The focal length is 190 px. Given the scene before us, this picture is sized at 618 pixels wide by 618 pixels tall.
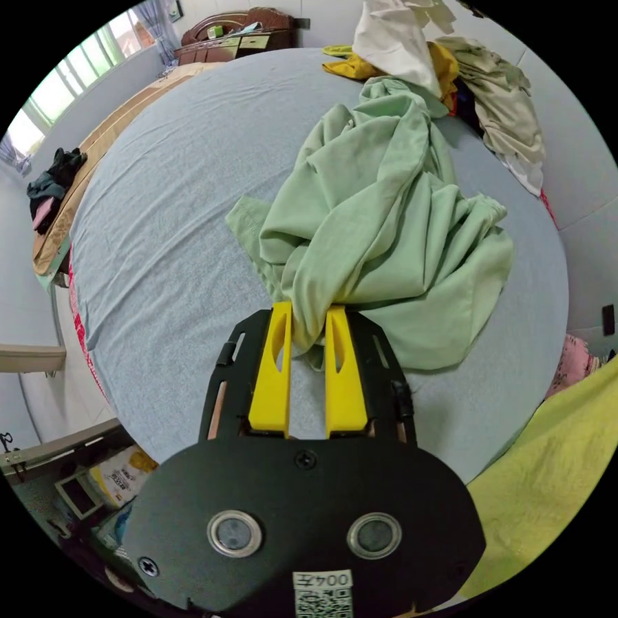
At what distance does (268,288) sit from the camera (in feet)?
0.58

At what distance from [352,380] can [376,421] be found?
0.02m

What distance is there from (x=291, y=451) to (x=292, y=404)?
129 millimetres

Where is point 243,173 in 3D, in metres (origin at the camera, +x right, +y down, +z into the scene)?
(-0.081, -0.167, 0.198)

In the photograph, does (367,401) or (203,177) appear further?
(203,177)

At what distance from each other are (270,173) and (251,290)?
14.8 cm

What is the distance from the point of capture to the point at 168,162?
0.657 ft

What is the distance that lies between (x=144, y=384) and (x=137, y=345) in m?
0.05

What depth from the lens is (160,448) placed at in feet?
0.51

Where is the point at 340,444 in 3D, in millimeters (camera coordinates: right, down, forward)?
(10, 41, 50)

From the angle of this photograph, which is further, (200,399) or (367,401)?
(200,399)

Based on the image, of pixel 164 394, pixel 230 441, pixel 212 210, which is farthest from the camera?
pixel 212 210

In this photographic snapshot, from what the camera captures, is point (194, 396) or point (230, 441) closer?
point (230, 441)

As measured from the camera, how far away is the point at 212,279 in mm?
180

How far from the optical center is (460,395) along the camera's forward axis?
0.564 feet

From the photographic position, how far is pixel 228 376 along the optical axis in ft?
0.25

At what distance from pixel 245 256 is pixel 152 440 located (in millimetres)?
250

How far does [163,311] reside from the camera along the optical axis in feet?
0.57

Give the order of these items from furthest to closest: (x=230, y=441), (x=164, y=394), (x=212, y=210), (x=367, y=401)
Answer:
(x=212, y=210)
(x=164, y=394)
(x=367, y=401)
(x=230, y=441)

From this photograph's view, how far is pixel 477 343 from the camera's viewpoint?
179 millimetres

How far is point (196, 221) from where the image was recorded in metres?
0.19

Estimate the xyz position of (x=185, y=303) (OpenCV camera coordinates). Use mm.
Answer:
(-127, -5, 176)
